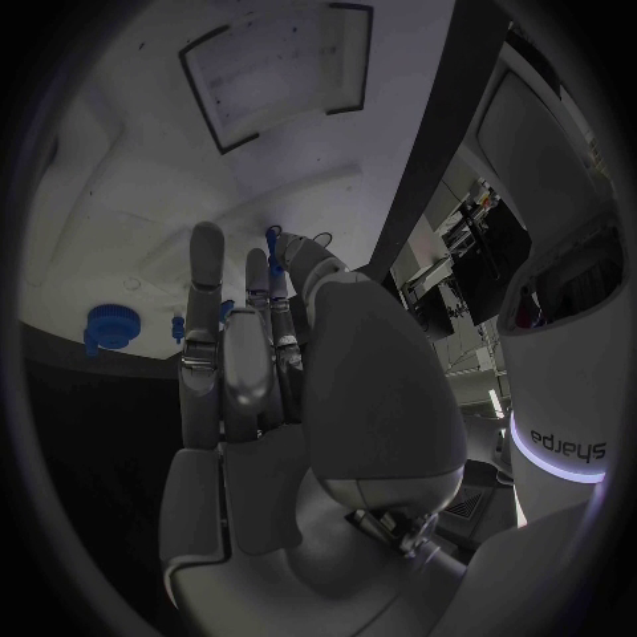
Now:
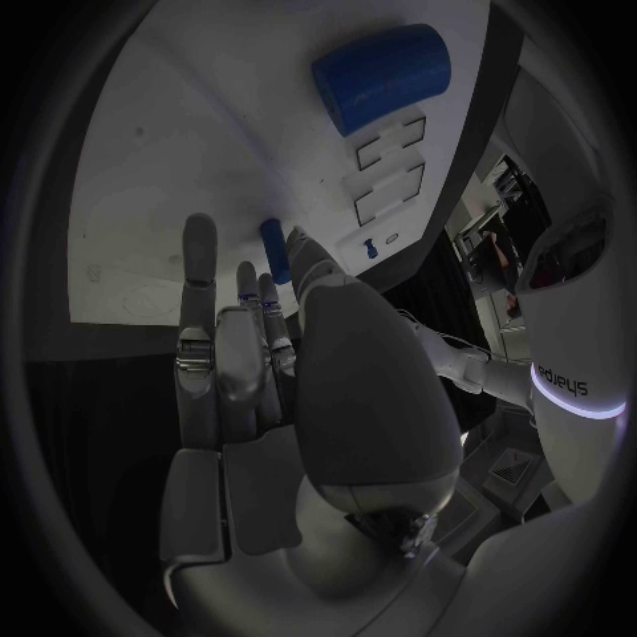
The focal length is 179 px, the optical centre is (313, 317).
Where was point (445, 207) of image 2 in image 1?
[404, 217]
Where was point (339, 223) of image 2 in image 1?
[199, 168]
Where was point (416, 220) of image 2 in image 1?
[361, 222]
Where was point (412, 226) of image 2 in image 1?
[355, 231]
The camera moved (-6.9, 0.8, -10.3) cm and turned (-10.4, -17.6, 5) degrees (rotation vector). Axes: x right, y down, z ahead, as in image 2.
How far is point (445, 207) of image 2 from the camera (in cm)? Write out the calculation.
In image 1: (404, 217)
Lens distortion: too large to triangulate
Estimated depth ≈ 23.3 cm
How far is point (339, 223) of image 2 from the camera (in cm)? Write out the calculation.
In image 1: (199, 168)
Lens distortion: too large to triangulate
Estimated depth ≈ 17.6 cm
